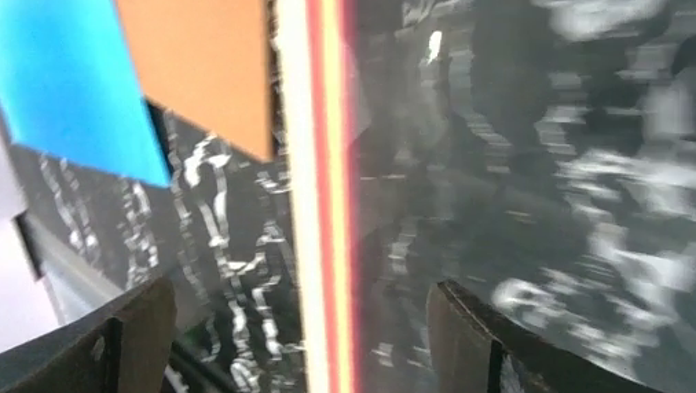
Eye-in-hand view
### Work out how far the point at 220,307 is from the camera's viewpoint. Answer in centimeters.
41.9 cm.

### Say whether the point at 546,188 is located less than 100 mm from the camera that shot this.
Nope.

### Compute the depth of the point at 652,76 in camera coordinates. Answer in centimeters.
16.8 cm.

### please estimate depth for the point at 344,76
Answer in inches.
9.6 in.

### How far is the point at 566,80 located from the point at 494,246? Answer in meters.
0.072 m.

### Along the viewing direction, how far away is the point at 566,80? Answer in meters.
0.185 m.

